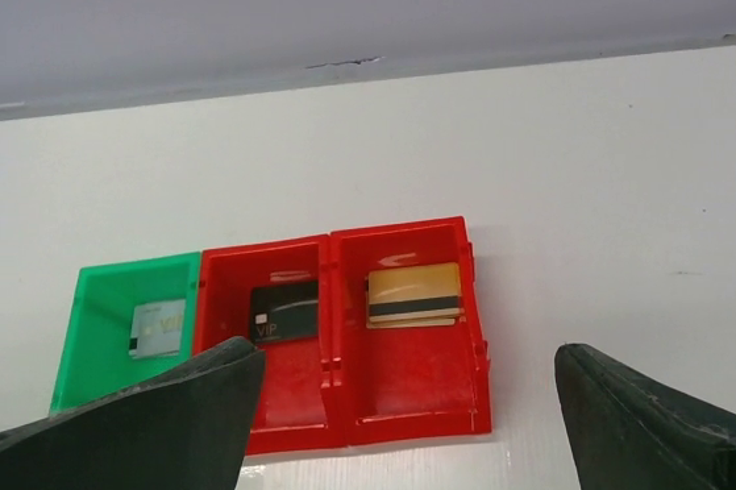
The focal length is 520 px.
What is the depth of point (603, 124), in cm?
56.8
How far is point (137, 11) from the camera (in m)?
0.598
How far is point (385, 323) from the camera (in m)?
0.490
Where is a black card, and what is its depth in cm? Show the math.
Location: (285, 310)
Edge pixels: (281, 285), (287, 339)
Size in pixels = √((287 - 281)² + (339 - 285)²) = 54 px
Physical size ≈ 5.6 cm
Distance from the camera = focal length × physical size / size in pixels = 520 × 5.6 / 54 = 53.9 cm
